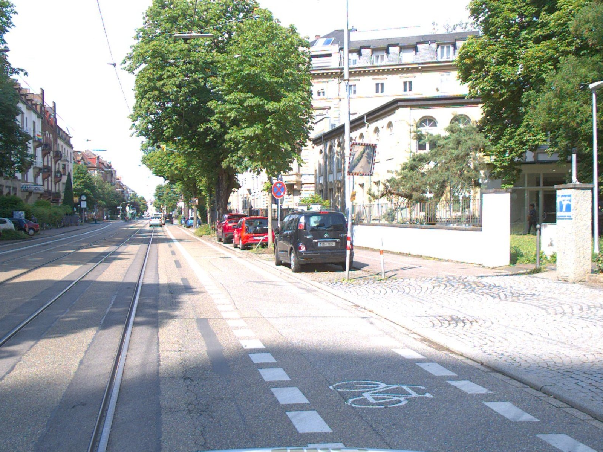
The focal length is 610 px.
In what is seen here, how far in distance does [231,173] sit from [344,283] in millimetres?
28009

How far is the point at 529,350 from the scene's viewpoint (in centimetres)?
760

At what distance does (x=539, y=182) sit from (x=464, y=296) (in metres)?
24.0

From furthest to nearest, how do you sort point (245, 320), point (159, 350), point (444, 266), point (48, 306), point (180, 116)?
point (180, 116), point (444, 266), point (48, 306), point (245, 320), point (159, 350)

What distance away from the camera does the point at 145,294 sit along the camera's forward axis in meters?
12.3

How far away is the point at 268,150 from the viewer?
2450 centimetres

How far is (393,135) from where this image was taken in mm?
38895

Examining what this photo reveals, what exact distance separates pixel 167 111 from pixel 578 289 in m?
37.8

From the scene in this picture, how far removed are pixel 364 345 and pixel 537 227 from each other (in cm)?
1129

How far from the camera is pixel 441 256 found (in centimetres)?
1891

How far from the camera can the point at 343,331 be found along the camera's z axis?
28.4 ft

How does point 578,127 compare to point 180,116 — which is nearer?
point 578,127

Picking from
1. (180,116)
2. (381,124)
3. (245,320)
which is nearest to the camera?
(245,320)

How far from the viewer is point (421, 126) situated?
3759cm

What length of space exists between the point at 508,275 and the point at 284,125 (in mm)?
11430

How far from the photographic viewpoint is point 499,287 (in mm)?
13005

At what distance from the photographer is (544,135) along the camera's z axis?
26753mm

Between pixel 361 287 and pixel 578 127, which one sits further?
pixel 578 127

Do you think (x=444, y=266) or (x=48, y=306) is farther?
(x=444, y=266)

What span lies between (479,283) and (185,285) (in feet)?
21.6

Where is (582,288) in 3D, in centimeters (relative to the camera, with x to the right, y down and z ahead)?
(575, 121, 1260)

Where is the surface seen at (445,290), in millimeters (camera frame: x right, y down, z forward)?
(2972, 1274, 12684)

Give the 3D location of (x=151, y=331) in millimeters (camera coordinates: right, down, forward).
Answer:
(-2009, 1349, 8129)
